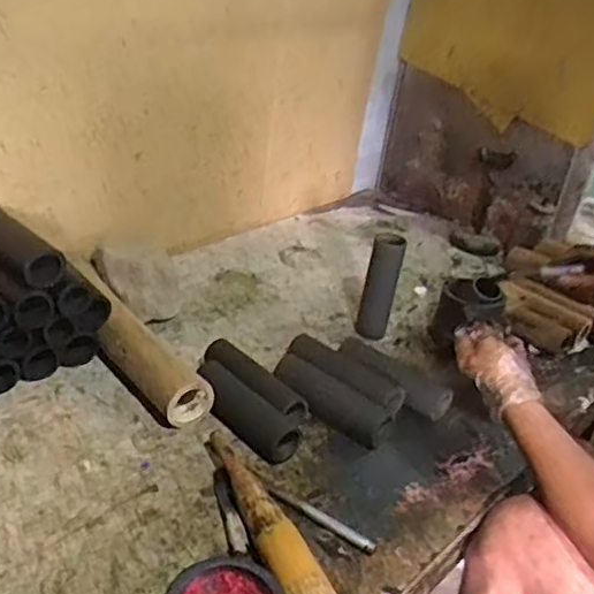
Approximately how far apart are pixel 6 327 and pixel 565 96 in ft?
3.655

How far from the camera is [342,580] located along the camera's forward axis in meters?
0.713

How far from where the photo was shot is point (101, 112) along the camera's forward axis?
1.076m

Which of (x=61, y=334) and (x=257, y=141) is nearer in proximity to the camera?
(x=61, y=334)

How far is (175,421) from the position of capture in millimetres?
893

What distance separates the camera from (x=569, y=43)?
4.331 feet

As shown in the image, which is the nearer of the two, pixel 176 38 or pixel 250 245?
pixel 176 38

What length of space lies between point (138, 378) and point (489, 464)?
0.495 m

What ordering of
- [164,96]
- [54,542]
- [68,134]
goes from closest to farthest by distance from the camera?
[54,542]
[68,134]
[164,96]

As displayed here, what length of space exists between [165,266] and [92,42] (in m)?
0.354

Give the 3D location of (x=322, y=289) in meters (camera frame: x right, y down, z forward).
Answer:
(0.049, -0.013, 1.296)

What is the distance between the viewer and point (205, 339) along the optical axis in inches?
43.33

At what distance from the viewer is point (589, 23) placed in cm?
128.1

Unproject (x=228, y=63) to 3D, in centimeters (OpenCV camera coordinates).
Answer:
(-12.4, -41.8, 124.4)

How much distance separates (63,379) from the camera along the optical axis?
0.958 metres

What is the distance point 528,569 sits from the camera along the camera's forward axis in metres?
0.786

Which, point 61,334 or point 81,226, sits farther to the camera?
point 81,226

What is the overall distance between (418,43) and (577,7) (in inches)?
16.86

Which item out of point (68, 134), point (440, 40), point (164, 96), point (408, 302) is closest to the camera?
point (68, 134)

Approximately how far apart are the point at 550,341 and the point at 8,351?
89.0cm

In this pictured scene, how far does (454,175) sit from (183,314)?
0.765 meters

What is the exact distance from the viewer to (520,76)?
4.768 ft

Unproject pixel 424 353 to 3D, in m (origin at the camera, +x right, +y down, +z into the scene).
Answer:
(0.212, 0.096, 1.144)
